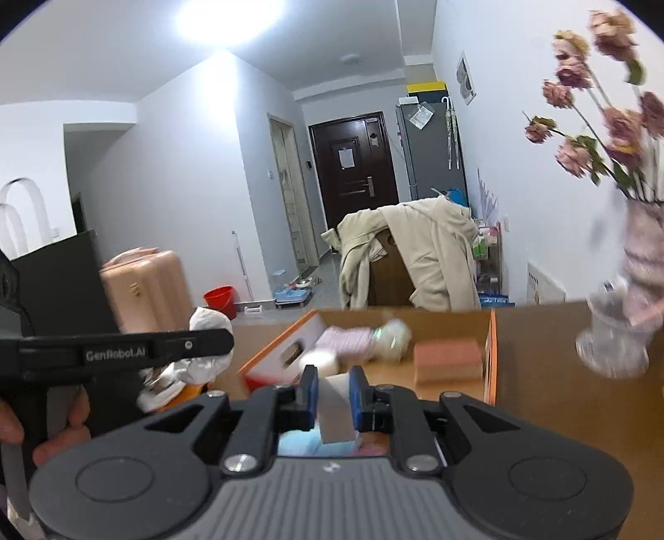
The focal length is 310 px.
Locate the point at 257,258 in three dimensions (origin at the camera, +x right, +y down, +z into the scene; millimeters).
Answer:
(-738, -405, 2891)

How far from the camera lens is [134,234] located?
3114 mm

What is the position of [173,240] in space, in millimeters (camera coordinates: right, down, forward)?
(-1761, -654, 3019)

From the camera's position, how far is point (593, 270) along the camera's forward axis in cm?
69.1

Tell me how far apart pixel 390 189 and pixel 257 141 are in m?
2.275

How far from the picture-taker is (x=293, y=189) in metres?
3.965

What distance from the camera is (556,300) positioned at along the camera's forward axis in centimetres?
97.8

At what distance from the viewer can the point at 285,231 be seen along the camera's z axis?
3427 mm

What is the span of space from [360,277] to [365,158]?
3.812m

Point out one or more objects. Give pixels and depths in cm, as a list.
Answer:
- white sponge block (336, 409): 13.5 cm
- salmon sponge (448, 359): 41.5 cm

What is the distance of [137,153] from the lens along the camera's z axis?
271.1cm

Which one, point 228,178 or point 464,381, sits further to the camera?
point 228,178

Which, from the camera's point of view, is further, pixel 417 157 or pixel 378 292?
pixel 417 157

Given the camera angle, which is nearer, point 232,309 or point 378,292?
point 378,292

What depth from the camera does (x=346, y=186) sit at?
4.551 m

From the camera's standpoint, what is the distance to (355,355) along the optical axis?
492 mm

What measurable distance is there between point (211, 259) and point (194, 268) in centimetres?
27.8

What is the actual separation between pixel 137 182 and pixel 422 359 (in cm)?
368.8
